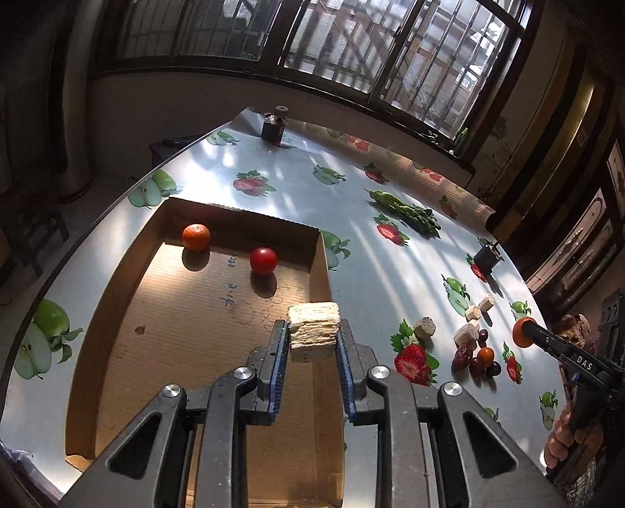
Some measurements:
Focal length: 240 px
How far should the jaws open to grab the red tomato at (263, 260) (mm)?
29 mm.
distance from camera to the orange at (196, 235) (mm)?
238 mm.
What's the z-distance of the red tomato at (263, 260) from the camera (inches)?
9.7 in.
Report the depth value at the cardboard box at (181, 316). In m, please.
0.197 m.
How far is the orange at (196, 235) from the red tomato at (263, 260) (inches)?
3.2 in.
